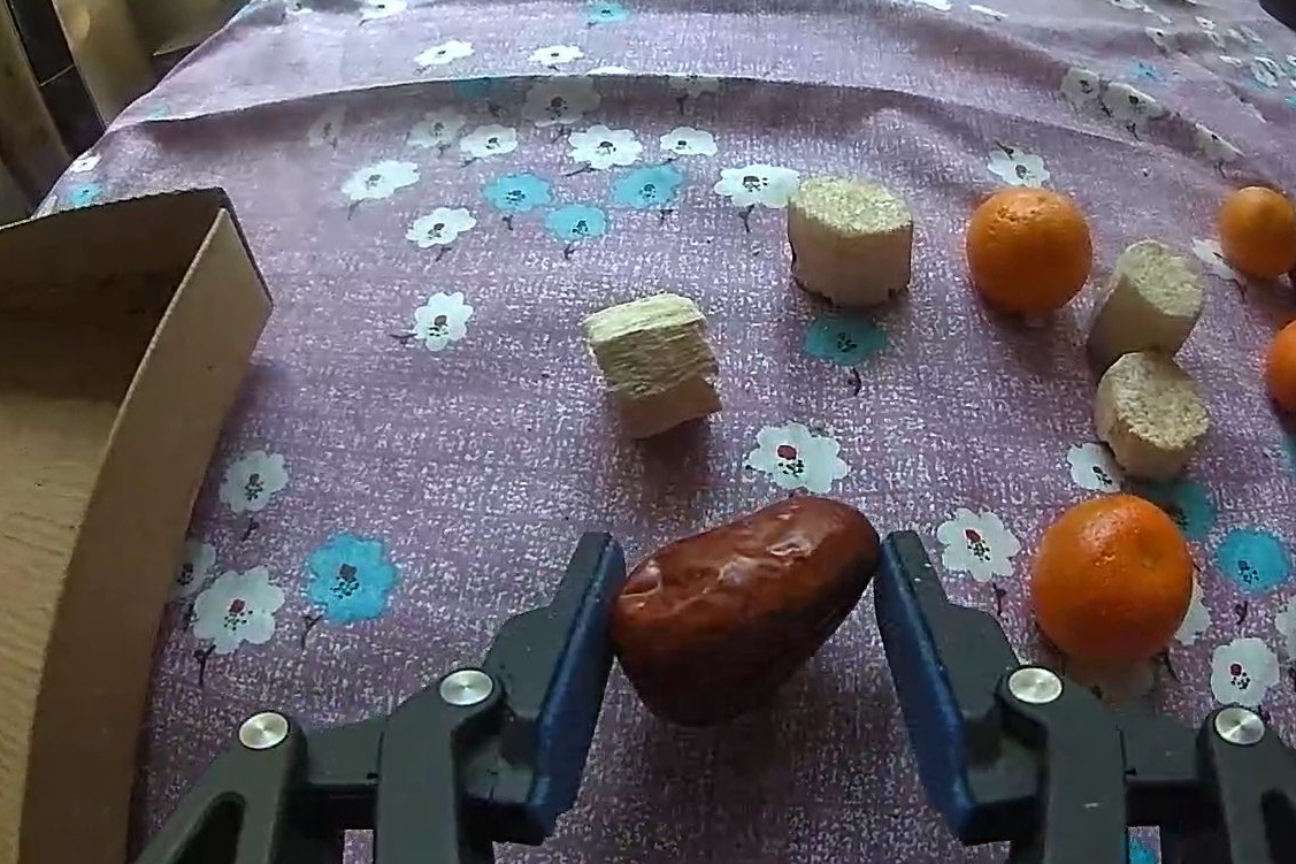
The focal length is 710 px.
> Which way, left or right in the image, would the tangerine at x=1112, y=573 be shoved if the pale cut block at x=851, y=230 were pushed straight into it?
right
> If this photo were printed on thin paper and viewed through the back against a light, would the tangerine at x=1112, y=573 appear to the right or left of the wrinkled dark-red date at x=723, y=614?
left
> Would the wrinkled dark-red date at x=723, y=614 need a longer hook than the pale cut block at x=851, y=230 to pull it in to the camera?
no
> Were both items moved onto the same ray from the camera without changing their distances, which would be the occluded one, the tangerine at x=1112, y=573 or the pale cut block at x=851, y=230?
the pale cut block
